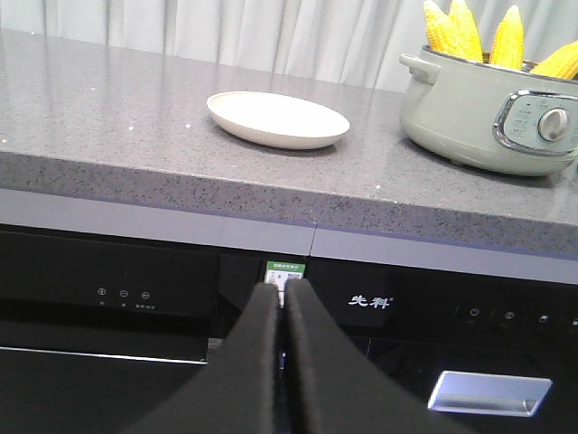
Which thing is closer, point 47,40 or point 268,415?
point 268,415

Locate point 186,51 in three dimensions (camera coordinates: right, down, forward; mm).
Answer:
(-210, -328, 1009)

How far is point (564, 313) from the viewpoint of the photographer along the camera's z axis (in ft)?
1.87

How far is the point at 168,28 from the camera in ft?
3.26

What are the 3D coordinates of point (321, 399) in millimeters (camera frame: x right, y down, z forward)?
(6, 30, 67)

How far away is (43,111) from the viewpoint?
1.785ft

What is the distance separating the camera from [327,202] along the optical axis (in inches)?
18.45

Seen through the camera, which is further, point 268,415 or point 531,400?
point 531,400

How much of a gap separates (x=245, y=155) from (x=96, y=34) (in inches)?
26.19

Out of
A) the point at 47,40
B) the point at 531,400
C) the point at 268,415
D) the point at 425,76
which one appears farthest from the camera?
the point at 47,40

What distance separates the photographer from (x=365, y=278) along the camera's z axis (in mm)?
530

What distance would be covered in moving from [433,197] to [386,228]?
6.6 cm

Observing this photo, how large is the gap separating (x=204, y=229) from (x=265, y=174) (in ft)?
0.29

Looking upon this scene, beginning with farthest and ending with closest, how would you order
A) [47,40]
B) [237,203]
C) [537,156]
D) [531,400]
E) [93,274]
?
[47,40] → [531,400] → [537,156] → [93,274] → [237,203]

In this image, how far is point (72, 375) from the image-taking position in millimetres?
577

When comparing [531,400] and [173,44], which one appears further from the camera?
[173,44]

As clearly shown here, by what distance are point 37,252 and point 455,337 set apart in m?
0.51

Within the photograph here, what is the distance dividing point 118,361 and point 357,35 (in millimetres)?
813

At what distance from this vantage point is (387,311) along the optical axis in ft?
1.82

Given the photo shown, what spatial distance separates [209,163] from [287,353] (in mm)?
393

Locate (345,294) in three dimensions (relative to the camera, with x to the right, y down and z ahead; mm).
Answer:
(79, 116, 539)

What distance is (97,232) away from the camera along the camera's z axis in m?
0.48

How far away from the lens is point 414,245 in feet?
1.67
